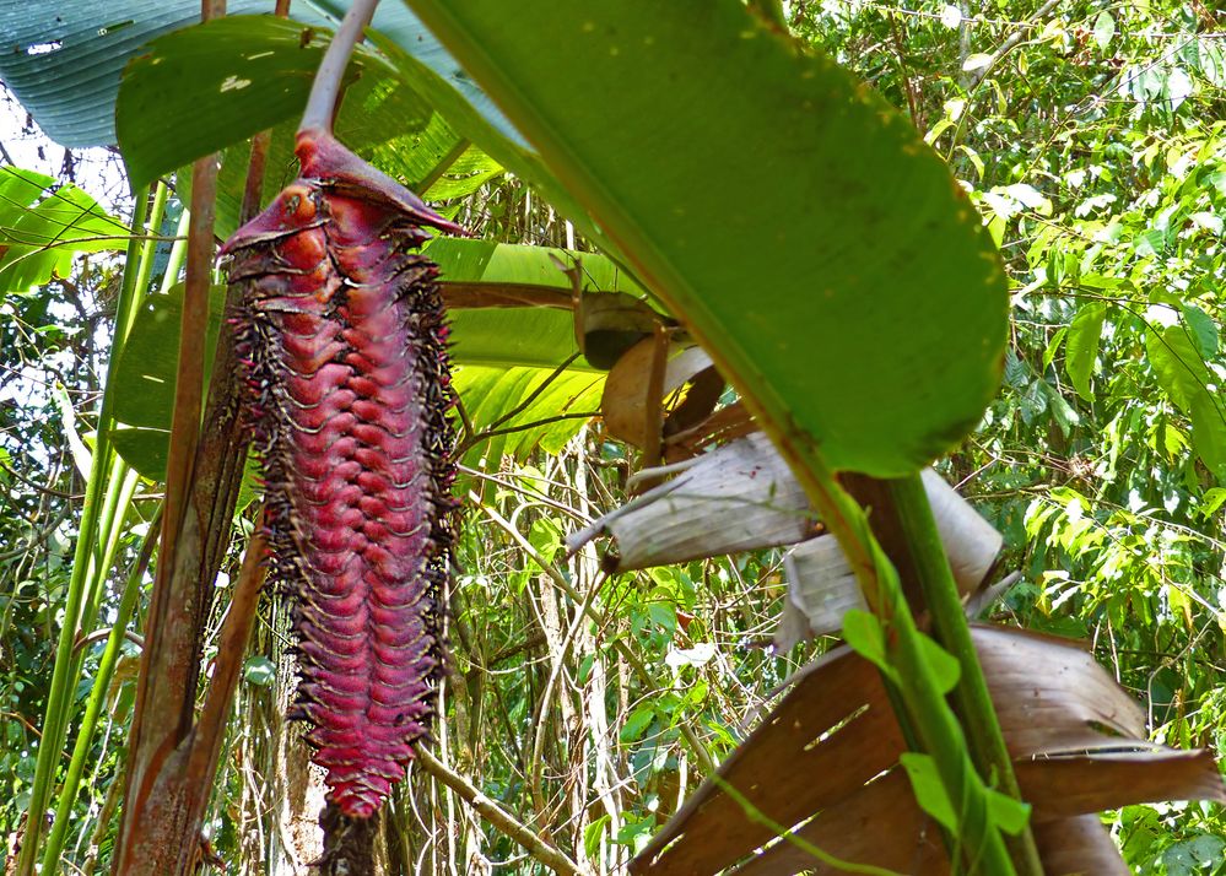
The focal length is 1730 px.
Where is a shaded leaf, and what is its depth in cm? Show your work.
Pixel: (1084, 346)
Opposite edges: (1078, 394), (1092, 301)
Size in the image = √((1092 − 1078)² + (394 − 301)²) = 94 px
Actual size ≈ 15.7 cm
Distance = focal length × actual size ÷ size in the image = 1730 × 15.7 ÷ 94 = 288.9 cm
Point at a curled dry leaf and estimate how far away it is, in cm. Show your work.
Pixel: (708, 512)
Opposite edges: (571, 551), (799, 485)
Size in the image = √((799 − 571)² + (551 − 485)²) = 237 px
Actual size ≈ 18.0 cm
Distance = focal length × actual size ÷ size in the image = 1730 × 18.0 ÷ 237 = 131.4 cm
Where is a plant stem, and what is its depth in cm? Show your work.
Pixel: (962, 648)
Opposite edges: (903, 479), (1032, 872)
Size in the image = √((1032 − 903)² + (872 − 479)²) = 414 px
Actual size ≈ 30.3 cm
Distance = focal length × actual size ÷ size in the image = 1730 × 30.3 ÷ 414 = 126.6 cm
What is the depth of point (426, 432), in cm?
121.5
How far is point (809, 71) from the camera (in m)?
1.049
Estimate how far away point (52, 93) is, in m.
2.060
